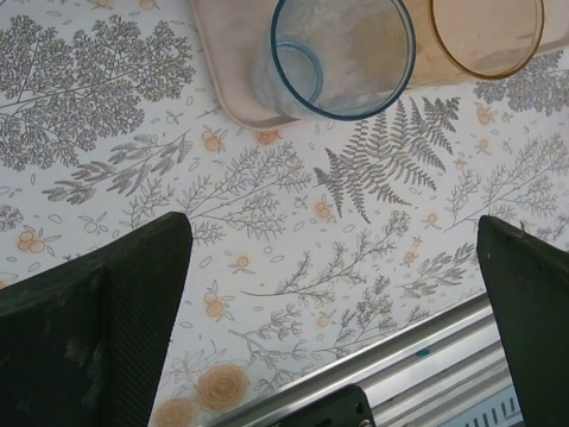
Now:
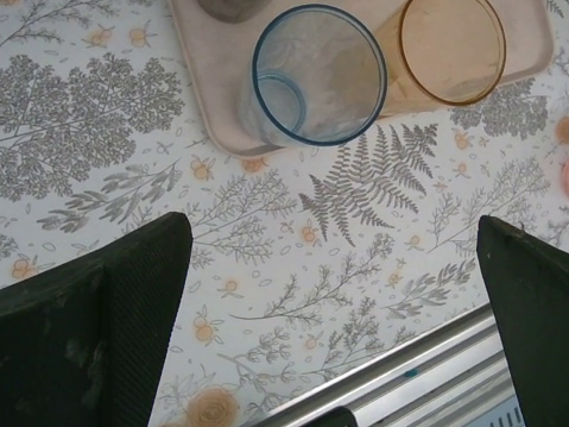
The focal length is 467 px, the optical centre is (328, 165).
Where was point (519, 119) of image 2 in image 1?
[545, 94]
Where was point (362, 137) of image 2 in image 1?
[384, 110]
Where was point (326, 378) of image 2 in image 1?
[337, 356]
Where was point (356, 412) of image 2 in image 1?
[368, 390]
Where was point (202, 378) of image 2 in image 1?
[212, 354]
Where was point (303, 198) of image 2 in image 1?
[318, 172]
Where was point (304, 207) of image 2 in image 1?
[319, 182]
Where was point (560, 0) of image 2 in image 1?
out of view
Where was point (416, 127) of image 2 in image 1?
[437, 101]
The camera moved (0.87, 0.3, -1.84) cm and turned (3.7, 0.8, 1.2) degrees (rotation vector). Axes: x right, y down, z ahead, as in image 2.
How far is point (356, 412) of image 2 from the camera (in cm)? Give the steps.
Match in image 1: (368, 390)
Lens distortion: small
With the camera's turn undone = (368, 390) rotated by (-3.7, -0.8, -1.2) degrees = (368, 427)
Shift in y = 427 − 412 = 15 px
Pixels from centre = 427 − 165 = 262 px
Depth = (focal length × move down − pixels from centre × move ahead) ÷ shift = (467 × 0.3 − 262 × (-1.84)) ÷ 15 = (140.1 − (-482.08)) ÷ 15 = 622.18 ÷ 15 = 41.5 cm
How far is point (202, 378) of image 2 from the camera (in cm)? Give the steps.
Match in image 1: (212, 354)
Lens distortion: small
With the camera's turn undone = (212, 354) rotated by (-3.7, -0.8, -1.2) degrees = (206, 393)
Shift in y = 393 − 378 = 15 px
Pixels from centre = 393 − 165 = 228 px
Depth = (focal length × move down − pixels from centre × move ahead) ÷ shift = (467 × 0.3 − 228 × (-1.84)) ÷ 15 = (140.1 − (-419.52)) ÷ 15 = 559.62 ÷ 15 = 37.3 cm
